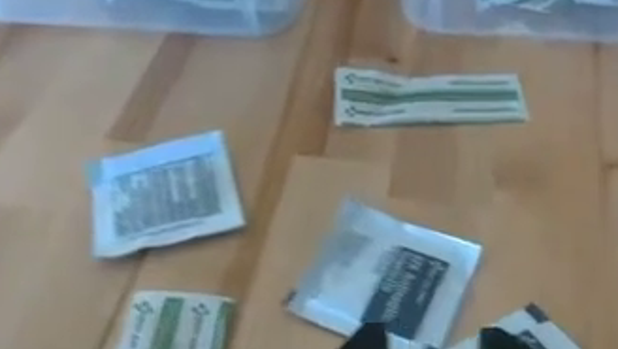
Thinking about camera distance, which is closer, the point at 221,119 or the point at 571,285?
the point at 571,285

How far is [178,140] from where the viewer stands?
0.280 meters

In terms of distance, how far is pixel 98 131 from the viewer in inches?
11.58

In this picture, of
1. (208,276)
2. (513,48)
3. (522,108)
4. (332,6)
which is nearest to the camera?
(208,276)

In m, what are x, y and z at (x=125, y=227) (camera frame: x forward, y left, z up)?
(0.248, 0.071, -0.021)

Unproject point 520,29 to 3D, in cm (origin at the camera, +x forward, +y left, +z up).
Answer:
(31.5, -11.0, 7.5)

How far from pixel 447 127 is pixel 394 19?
3.55 inches

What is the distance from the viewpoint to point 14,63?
338 millimetres

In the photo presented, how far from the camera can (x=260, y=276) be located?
0.743 ft

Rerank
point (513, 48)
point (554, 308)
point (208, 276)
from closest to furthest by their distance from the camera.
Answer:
point (554, 308)
point (208, 276)
point (513, 48)

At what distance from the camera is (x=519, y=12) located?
1.011ft

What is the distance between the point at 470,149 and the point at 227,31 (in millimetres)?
148

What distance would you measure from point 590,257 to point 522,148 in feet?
0.205

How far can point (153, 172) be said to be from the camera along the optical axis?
0.267m

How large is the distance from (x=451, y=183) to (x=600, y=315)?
0.263 feet

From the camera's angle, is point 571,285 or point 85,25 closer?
point 571,285

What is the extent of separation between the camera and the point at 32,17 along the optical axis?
0.359m

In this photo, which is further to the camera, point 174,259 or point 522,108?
point 522,108

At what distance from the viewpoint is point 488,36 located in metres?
0.319

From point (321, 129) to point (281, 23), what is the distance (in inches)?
3.20

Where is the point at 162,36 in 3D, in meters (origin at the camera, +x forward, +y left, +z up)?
(0.344, 0.076, 0.071)

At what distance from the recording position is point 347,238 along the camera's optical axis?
23.3cm
